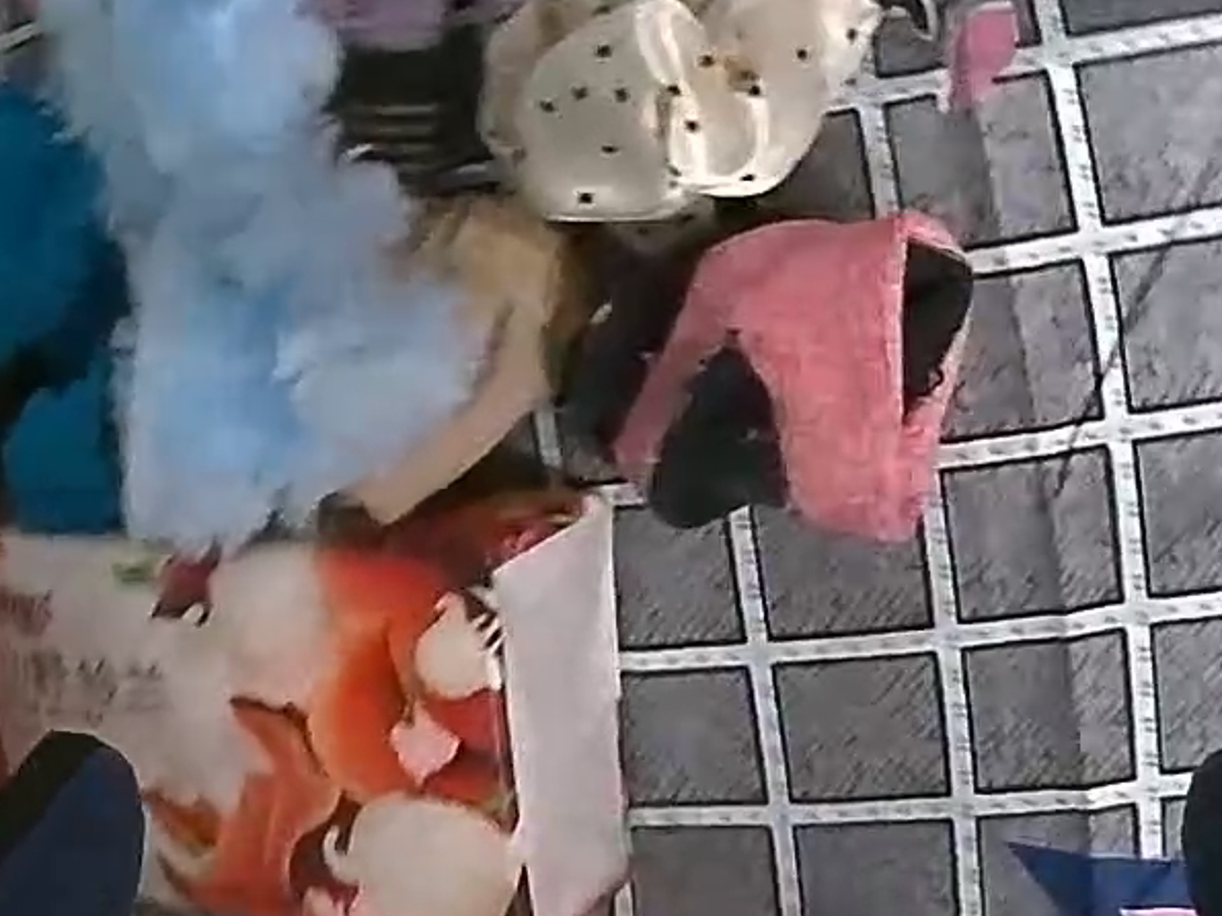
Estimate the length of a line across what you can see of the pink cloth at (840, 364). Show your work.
Actual size ≈ 5.5 cm
Endpoints: (675, 324), (951, 391)
Size in the image = √((951 − 675)² + (391 − 324)²) = 284 px
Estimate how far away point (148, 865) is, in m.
0.26
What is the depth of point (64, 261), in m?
0.25
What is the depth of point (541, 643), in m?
0.25
